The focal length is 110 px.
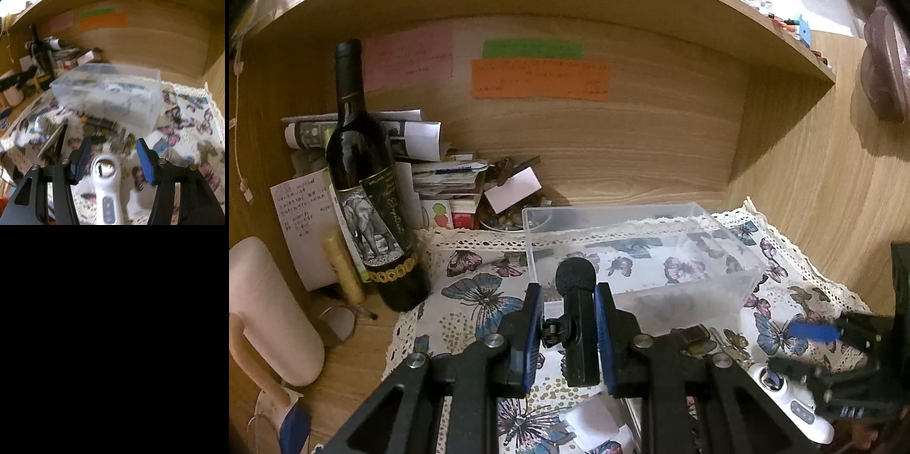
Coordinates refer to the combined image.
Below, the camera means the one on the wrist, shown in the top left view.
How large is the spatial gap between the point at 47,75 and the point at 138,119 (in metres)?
0.362

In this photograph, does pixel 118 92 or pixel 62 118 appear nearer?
pixel 118 92

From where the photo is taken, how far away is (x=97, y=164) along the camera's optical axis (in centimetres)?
13.2

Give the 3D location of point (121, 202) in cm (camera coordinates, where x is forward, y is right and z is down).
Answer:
(11.2, 1.3, 12.7)

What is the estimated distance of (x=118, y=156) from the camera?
0.567 ft

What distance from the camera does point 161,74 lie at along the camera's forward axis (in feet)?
1.244

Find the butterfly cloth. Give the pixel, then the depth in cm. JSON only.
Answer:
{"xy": [194, 121], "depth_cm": 21.3}

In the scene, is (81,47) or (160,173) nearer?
(160,173)

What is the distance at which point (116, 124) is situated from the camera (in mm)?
224

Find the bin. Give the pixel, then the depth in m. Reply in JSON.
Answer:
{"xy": [109, 93], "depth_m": 0.187}

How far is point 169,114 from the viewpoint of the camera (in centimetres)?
23.9

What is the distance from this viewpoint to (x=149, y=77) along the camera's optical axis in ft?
1.051

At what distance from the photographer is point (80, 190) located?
12.5 cm

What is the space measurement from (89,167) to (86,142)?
0.084 meters

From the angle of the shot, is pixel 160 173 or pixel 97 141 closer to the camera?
pixel 160 173

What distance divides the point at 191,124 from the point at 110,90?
25.3cm

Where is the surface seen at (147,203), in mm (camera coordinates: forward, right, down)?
(105, 50, 130)

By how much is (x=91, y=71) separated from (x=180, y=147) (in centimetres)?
35.1

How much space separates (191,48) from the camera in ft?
0.839
